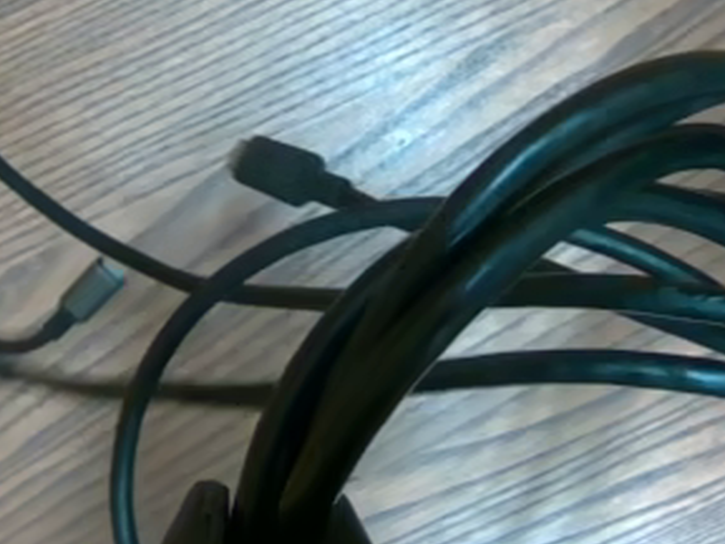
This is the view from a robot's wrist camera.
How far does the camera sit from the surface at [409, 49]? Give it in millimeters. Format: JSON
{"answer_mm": 285}

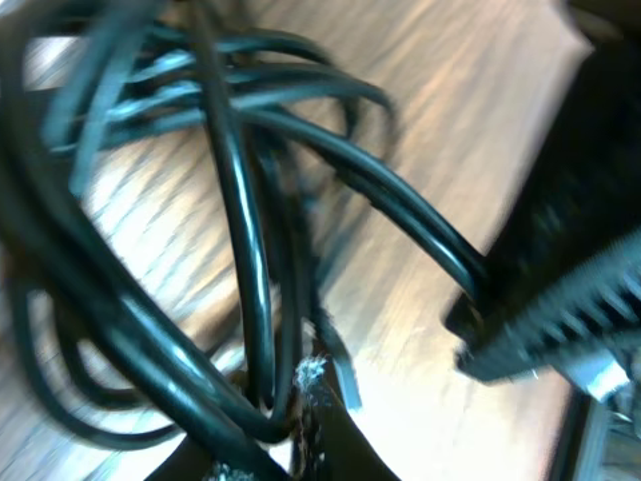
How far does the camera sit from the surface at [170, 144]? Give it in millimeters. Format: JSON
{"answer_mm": 126}

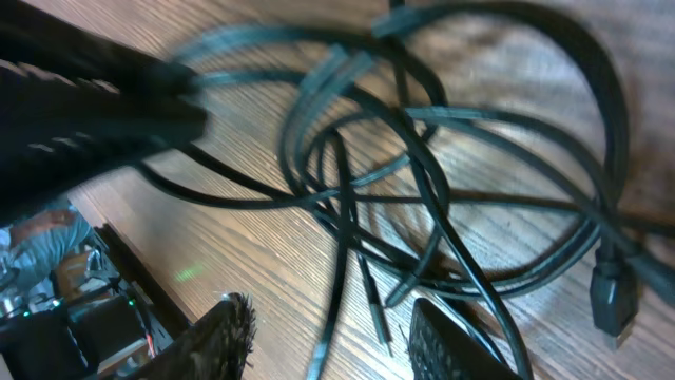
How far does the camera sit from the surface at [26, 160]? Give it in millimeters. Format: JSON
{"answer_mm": 92}

